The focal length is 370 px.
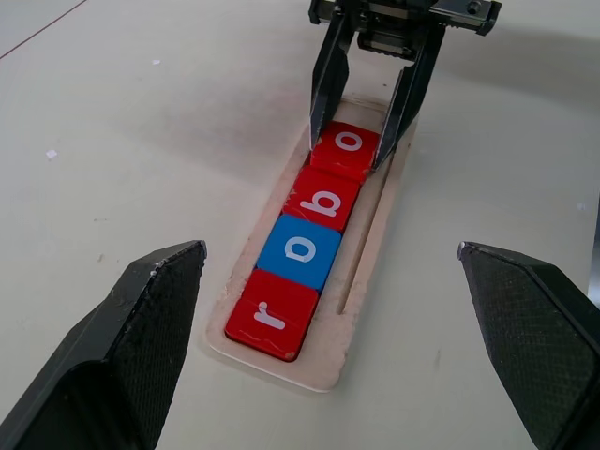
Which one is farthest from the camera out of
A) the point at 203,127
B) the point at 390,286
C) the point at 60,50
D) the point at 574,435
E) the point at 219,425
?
the point at 60,50

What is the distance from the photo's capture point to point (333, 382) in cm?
14.5

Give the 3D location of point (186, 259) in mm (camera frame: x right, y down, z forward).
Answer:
(-27, 8, 87)

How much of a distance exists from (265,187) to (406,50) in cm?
10.3

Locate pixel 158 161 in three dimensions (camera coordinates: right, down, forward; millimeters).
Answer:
(-78, -36, 207)

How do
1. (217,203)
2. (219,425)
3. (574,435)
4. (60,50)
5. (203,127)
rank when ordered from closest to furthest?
(574,435), (219,425), (217,203), (203,127), (60,50)

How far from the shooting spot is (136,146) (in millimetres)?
212

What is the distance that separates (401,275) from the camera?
173 millimetres

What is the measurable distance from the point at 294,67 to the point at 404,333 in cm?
18.4

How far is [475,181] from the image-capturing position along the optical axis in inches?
7.90

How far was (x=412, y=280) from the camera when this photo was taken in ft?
0.561

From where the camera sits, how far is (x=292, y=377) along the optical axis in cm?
14.6

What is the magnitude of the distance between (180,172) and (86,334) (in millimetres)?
154

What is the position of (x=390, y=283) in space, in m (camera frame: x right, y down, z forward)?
(0.042, 0.026, 0.170)

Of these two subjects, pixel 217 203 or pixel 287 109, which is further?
pixel 287 109

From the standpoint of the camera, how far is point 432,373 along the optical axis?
0.150 m

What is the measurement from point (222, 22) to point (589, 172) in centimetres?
26.0

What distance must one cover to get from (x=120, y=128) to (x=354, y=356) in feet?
0.599

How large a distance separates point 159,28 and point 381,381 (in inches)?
10.79

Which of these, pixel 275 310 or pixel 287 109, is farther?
pixel 287 109

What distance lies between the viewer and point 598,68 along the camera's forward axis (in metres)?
0.251

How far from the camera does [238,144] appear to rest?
0.703 ft

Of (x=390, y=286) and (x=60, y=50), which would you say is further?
(x=60, y=50)
